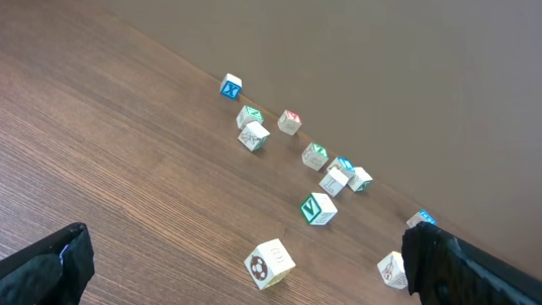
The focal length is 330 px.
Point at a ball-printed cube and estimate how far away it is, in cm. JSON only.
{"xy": [269, 264], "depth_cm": 29.2}
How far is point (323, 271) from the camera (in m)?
0.363
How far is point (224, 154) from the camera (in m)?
0.441
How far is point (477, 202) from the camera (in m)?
0.645
